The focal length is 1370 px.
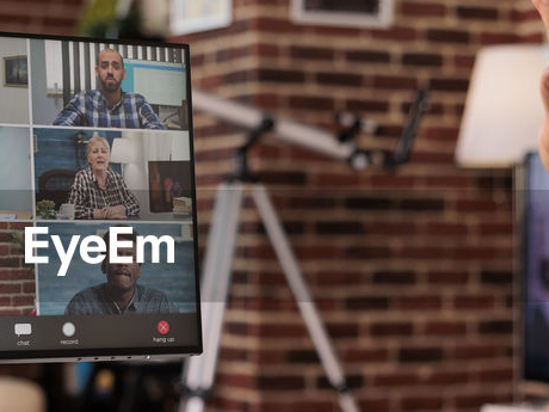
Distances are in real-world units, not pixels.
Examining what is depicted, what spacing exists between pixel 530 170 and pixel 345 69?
687mm

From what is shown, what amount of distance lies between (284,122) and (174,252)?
2.41 meters

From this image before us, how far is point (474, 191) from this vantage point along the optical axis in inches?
178

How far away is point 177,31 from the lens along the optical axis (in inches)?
179

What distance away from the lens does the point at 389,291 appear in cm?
438

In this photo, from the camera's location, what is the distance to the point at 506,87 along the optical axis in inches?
153

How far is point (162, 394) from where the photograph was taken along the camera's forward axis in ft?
15.0

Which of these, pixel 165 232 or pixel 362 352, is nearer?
pixel 165 232

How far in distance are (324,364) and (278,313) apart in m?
0.21

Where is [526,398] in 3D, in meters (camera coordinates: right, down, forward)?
(0.81, 0.62, 4.43)

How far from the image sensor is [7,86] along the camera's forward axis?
1.53 meters

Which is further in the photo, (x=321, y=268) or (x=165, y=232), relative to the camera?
(x=321, y=268)

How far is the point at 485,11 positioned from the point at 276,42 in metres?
0.79

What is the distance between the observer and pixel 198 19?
4415 millimetres

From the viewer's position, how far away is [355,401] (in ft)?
14.1

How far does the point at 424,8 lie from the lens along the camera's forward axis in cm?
445

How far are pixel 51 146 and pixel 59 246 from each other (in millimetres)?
114

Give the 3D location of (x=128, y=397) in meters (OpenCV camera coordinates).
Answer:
(-0.48, 0.63, 4.48)

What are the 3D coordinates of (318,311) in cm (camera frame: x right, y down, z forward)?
(13, 33, 426)

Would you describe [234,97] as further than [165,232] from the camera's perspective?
Yes

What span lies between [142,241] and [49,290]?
0.13m
